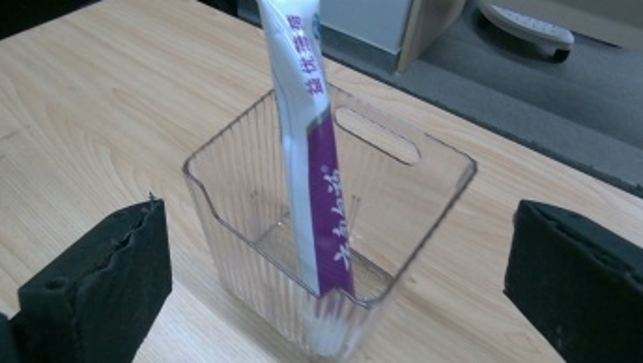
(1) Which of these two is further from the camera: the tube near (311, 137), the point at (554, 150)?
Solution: The point at (554, 150)
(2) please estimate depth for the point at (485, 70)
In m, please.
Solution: ~1.623 meters
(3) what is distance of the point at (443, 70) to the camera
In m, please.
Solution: ~1.604 meters
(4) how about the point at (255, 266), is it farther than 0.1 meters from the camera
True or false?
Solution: True
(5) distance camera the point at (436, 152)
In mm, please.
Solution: ~200 millimeters
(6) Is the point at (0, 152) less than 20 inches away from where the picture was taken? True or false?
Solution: True
